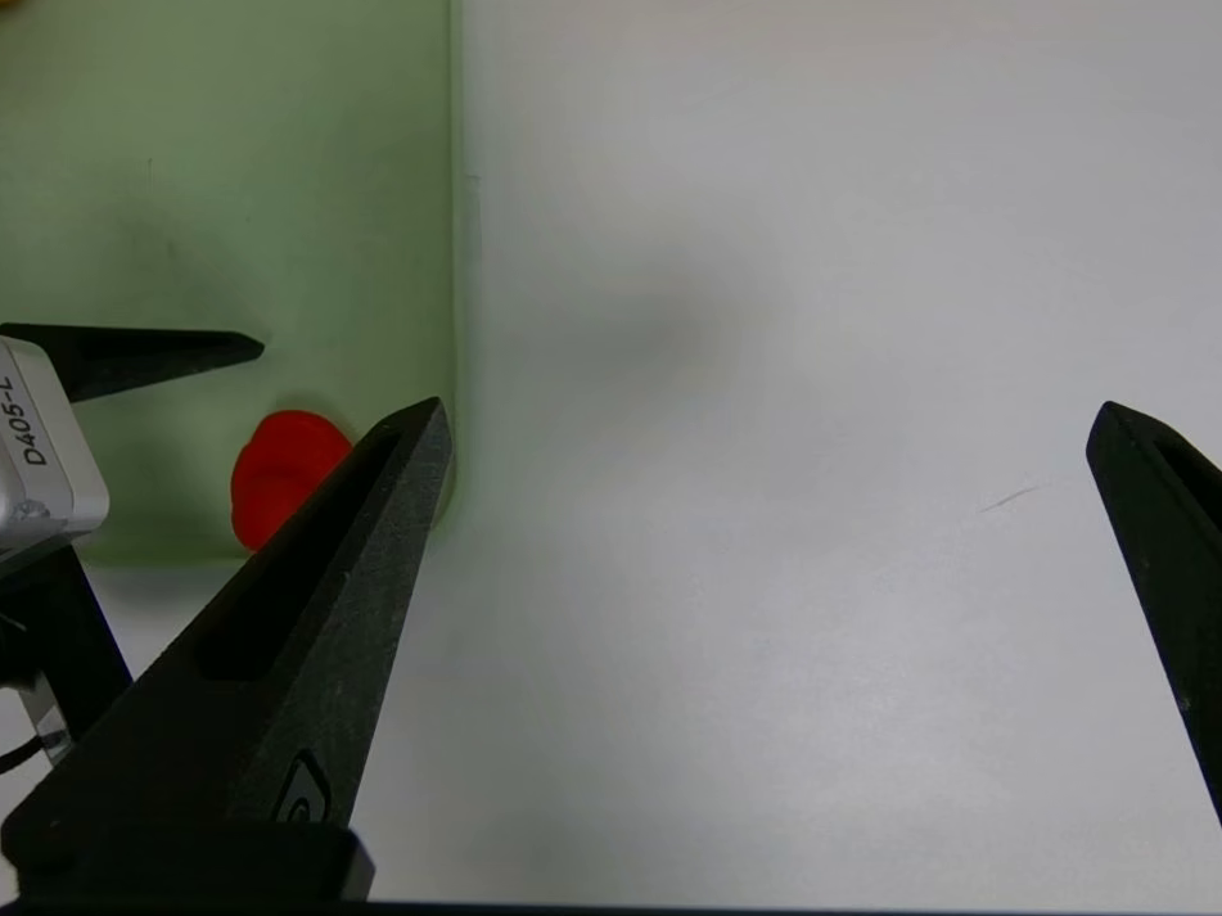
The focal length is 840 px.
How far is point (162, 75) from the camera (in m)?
0.30
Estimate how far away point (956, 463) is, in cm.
30.8
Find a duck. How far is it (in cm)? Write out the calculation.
Location: (278, 472)
Opposite edges: (231, 518), (322, 417)
Size in the image = √((322 − 231)² + (518 − 417)²) = 136 px
True size ≈ 4.4 cm
Depth = focal length × true size / size in the image = 840 × 4.4 / 136 = 27.2 cm
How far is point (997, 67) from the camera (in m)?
0.31
